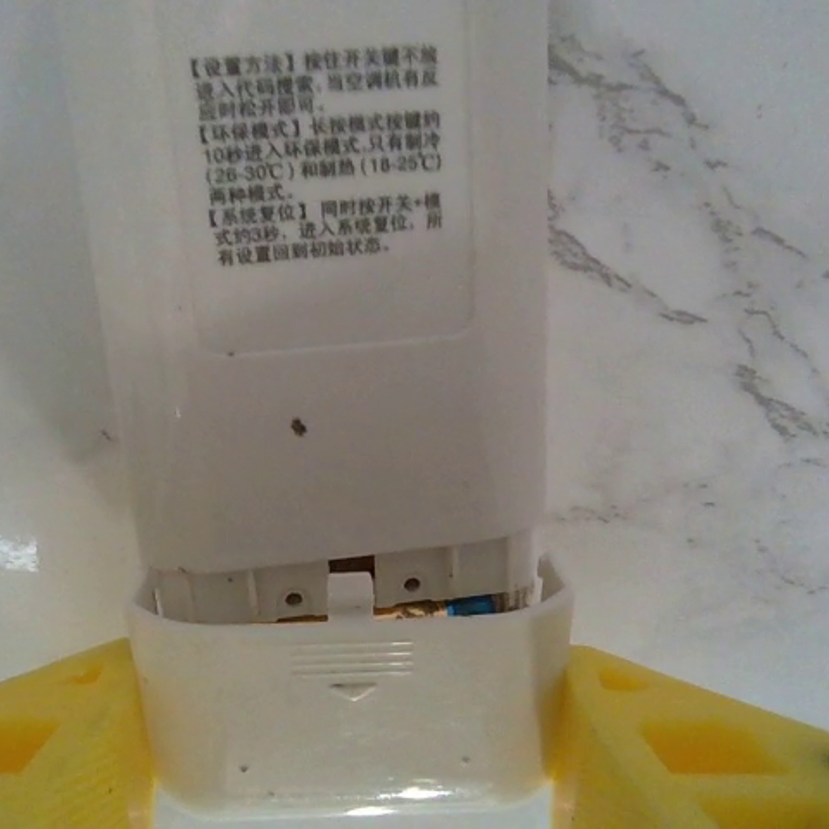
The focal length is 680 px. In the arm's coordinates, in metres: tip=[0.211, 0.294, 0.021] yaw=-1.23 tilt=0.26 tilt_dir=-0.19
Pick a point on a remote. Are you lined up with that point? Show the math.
Remote: pixel (332, 346)
Going straight down, the gripper lands at: (351, 682)
Error right in the image: about -0.004 m
Error up in the image: about 0.047 m
Image right, in the arm's axes = (cos(yaw), sin(yaw)) = (cos(-1.23), sin(-1.23)) = (0.334, -0.942)
Image up, in the arm's axes = (-sin(yaw), cos(yaw)) = (0.942, 0.334)
Move = error right * image right + error up * image up = -0.004 * (0.334, -0.942) + 0.047 * (0.942, 0.334) = (0.043, 0.019) m
Goal = tip + move = (0.211, 0.294) + (0.043, 0.019) = (0.254, 0.313) m
Length of the move = sqrt(0.043^2 + 0.019^2) = 0.047 m
Lined up (within 0.02 m)? 0.047 >= 0.02, so no
